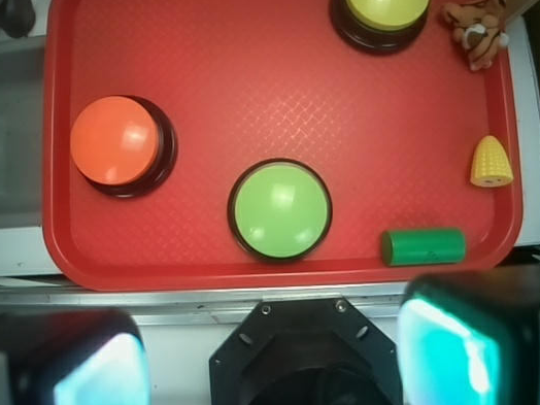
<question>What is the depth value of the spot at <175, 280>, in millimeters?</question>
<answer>273 millimeters</answer>
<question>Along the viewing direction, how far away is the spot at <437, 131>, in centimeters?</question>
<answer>29 centimeters</answer>
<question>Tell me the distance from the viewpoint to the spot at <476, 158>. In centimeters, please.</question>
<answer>28 centimeters</answer>
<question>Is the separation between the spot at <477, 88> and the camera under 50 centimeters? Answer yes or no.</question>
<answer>yes</answer>
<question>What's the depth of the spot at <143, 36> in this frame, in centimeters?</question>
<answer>30 centimeters</answer>
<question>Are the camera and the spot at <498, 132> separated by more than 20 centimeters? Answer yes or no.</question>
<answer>yes</answer>
